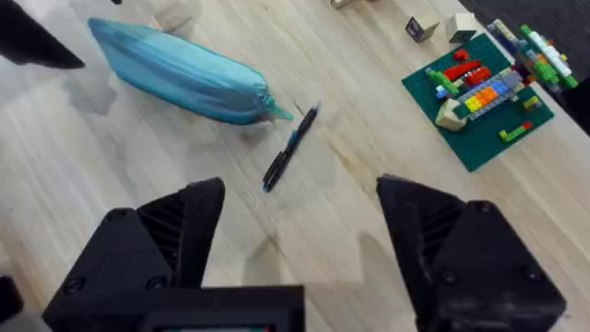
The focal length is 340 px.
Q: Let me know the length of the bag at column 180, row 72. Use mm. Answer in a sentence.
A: Tip to tip, the bag at column 180, row 72 measures about 272 mm.
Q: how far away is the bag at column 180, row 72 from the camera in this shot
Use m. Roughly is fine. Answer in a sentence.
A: Along the camera's viewing axis, the bag at column 180, row 72 is 0.39 m out.
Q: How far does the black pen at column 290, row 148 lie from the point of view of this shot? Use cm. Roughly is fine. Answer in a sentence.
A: The camera is separated from the black pen at column 290, row 148 by 45 cm.
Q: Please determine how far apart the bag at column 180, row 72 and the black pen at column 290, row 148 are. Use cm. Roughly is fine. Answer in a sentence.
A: The direct distance between the bag at column 180, row 72 and the black pen at column 290, row 148 works out to 16 cm.
